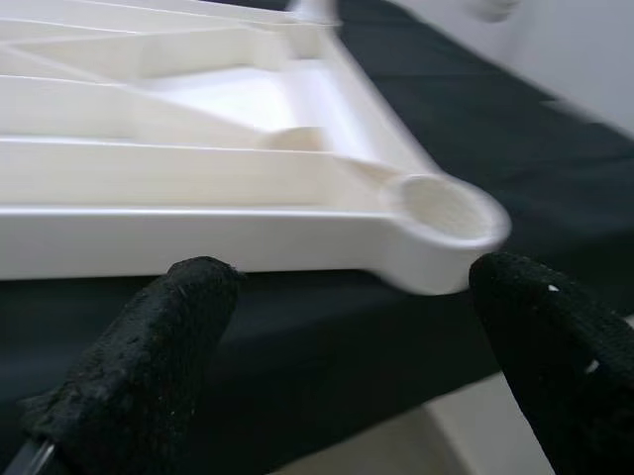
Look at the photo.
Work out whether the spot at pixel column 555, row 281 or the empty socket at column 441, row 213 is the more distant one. empty socket at column 441, row 213
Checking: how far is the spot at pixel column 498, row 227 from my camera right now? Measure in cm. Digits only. 18.6
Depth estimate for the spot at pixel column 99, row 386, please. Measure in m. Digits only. 0.054
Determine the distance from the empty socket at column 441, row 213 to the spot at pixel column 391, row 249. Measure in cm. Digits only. 3.7
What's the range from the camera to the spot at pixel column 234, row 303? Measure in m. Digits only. 0.099
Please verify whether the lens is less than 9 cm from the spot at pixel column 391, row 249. No
